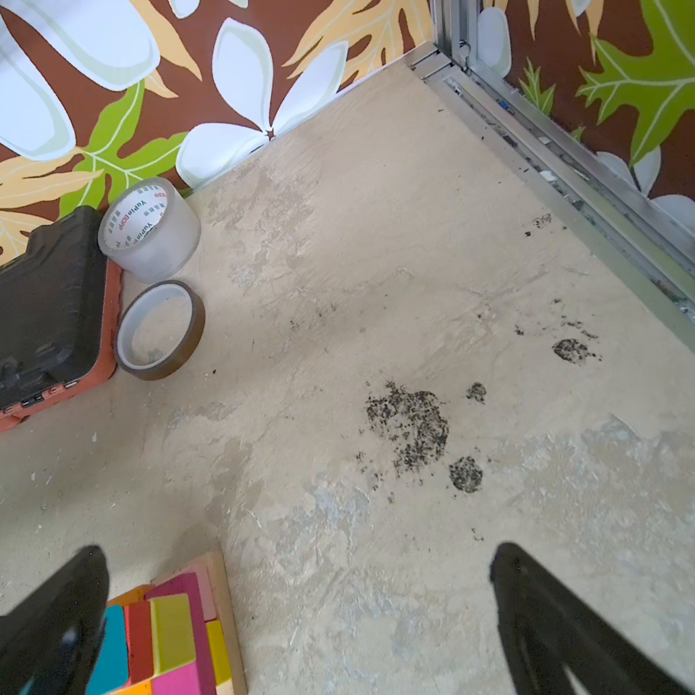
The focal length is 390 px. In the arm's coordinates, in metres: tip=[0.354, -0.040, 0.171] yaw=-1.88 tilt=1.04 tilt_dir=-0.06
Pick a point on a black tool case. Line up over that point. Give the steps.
Black tool case: pixel (5, 329)
Spot straight below the gripper: (400, 577)
Offset right in the image ≈ -0.336 m
Offset up in the image ≈ 0.197 m
Image right, in the arm's axes = (cos(yaw), sin(yaw)) = (cos(-1.88), sin(-1.88)) = (-0.304, -0.953)
Image up, in the arm's axes = (-sin(yaw), cos(yaw)) = (0.953, -0.304)
Move = offset right × image right + offset up × image up = -0.336 × (-0.304, -0.953) + 0.197 × (0.953, -0.304) = (0.290, 0.260) m
Target = tip + move = (0.354, -0.040) + (0.290, 0.260) = (0.644, 0.220) m
Distance to move = √(0.290² + 0.260²) = 0.389 m
Already lined up (within 0.02 m)? 0.389 ≥ 0.02, so no
